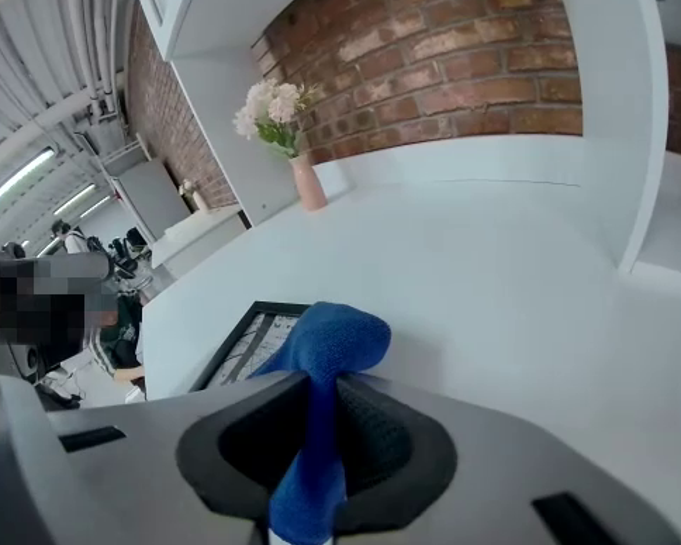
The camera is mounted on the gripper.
Which one's nearer, the surface at (186, 155) or the cloth at (324, 366)?
[A] the cloth at (324, 366) [B] the surface at (186, 155)

[A] the cloth at (324, 366)

Length of the straight line joining the surface at (493, 214) and the cloth at (324, 366)?
[A] 39.3 inches [B] 72.2 inches [C] 21.4 inches [D] 11.7 inches

[D] 11.7 inches

Quick one: depth of the surface at (387, 242)?
[A] 47.6 inches [B] 23.1 inches [C] 11.2 inches

[C] 11.2 inches

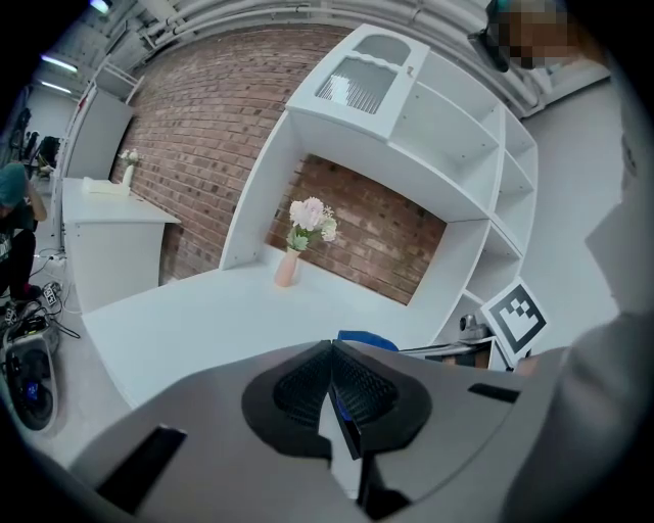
Which one's nearer, the cloth at (365, 337) or the surface at (354, 306)?
[A] the cloth at (365, 337) [B] the surface at (354, 306)

[A] the cloth at (365, 337)

Length of the straight line joining the surface at (345, 222) and the cloth at (365, 337)?
[A] 21.5 inches [B] 35.5 inches

[A] 21.5 inches

Quick one: depth of the surface at (423, 355)?
[A] 8.6 inches [B] 5.5 inches

[B] 5.5 inches

